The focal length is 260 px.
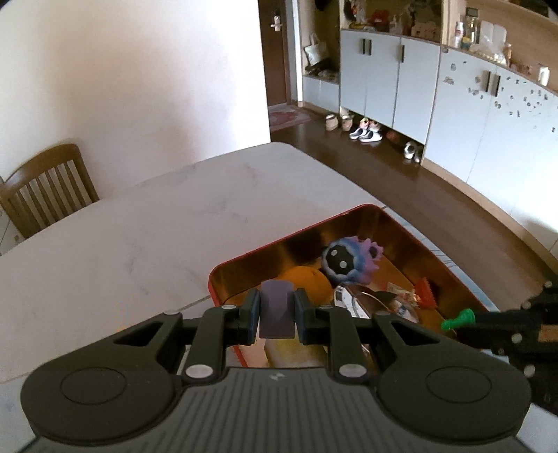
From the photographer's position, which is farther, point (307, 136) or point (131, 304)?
point (307, 136)

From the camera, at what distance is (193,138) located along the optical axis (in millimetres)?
1061

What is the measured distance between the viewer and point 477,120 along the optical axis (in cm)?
117.3

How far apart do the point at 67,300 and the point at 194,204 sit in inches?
9.30

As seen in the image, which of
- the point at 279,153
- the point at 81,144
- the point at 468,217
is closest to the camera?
the point at 279,153

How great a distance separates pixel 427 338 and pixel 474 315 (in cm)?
10.6

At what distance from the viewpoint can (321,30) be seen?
2190mm

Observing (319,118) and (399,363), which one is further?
(319,118)

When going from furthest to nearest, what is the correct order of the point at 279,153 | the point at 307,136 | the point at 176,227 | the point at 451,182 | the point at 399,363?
the point at 307,136 → the point at 451,182 → the point at 279,153 → the point at 176,227 → the point at 399,363

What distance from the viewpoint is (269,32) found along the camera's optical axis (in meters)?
2.187

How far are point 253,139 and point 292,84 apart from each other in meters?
1.930

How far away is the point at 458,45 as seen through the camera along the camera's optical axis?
105.6cm

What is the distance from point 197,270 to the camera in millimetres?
287

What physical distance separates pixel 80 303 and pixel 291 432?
13.24 inches

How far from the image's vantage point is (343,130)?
2273mm

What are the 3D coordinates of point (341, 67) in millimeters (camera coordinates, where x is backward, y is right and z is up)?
(-1997, 610, 1526)

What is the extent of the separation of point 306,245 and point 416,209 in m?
1.482

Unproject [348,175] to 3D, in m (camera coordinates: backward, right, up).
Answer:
(-1.737, 0.509, 0.398)

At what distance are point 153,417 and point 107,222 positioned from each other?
40.7cm

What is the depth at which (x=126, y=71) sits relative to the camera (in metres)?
0.721

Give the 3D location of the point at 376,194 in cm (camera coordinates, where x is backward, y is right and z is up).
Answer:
(-157.4, 65.1, 24.4)

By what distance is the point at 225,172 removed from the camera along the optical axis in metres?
0.432

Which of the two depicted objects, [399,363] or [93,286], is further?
[93,286]
